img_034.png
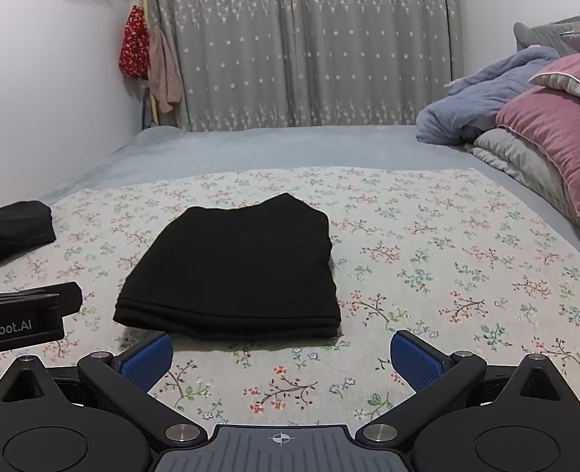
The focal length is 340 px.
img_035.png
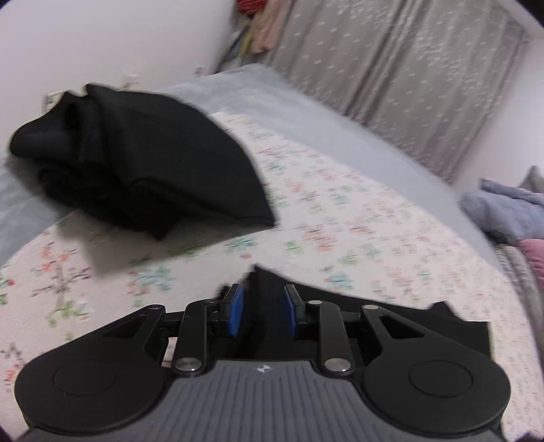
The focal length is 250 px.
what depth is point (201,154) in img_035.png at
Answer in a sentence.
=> Seen from the camera, point (201,154) in img_035.png lies at a depth of 248 mm.
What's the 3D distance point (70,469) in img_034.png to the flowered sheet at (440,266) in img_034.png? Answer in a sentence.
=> The real-world distance between point (70,469) in img_034.png and the flowered sheet at (440,266) in img_034.png is approximately 423 mm.
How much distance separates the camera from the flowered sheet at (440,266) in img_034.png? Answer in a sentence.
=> The distance from the camera to the flowered sheet at (440,266) in img_034.png is 394 mm.
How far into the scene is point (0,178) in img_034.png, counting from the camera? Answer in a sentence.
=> Point (0,178) in img_034.png sits 1132 mm from the camera.
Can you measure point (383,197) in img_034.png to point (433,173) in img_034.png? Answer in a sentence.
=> Measured in 3D, the distance from point (383,197) in img_034.png to point (433,173) in img_034.png is 228 mm.
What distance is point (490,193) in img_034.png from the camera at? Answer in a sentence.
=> Point (490,193) in img_034.png sits 618 mm from the camera.
